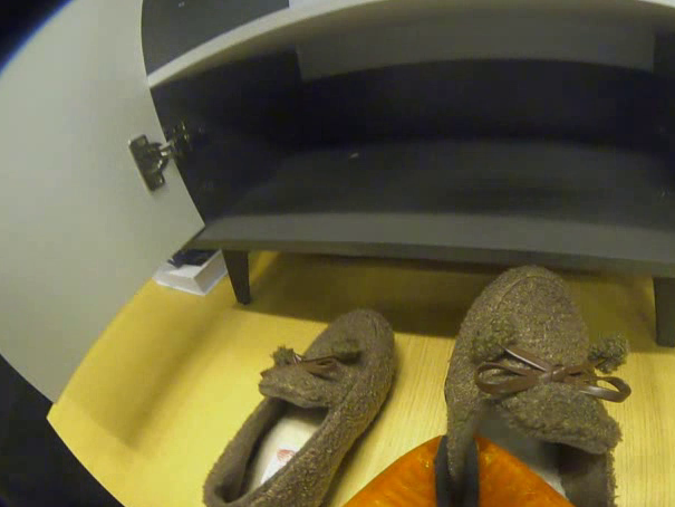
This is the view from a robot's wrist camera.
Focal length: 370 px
[request] does pixel 461,417 exceed 90 millimetres in distance from the camera
Answer yes or no.
[reply] yes
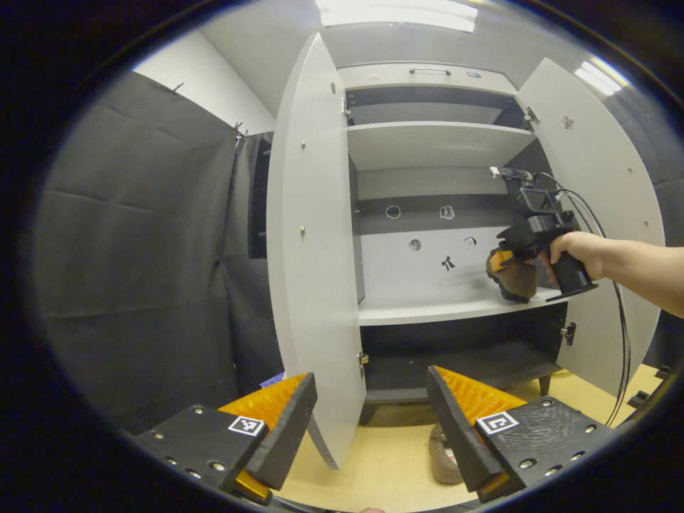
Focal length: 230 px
[request] does pixel 176,247 exceed 560 millimetres in distance from the camera
Answer yes or no.
[reply] yes
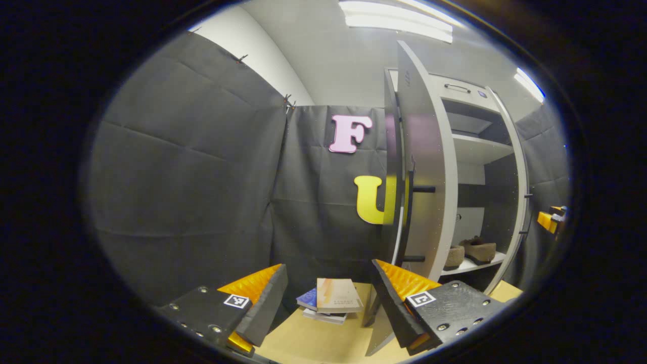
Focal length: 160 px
[request] does pixel 267,208 exceed 710 millimetres in distance from the camera
Answer yes or no.
[reply] yes
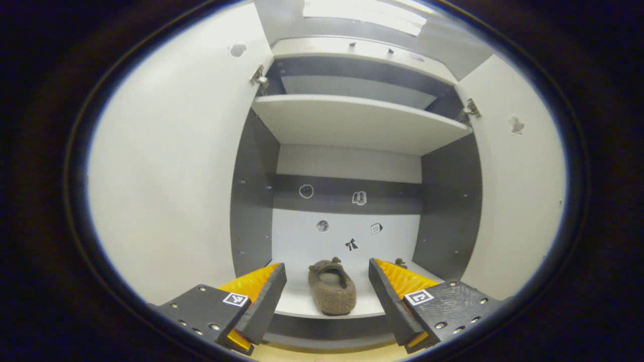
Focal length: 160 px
[request] does pixel 346,83 exceed 150 millimetres in distance from the camera
Answer yes or no.
[reply] yes
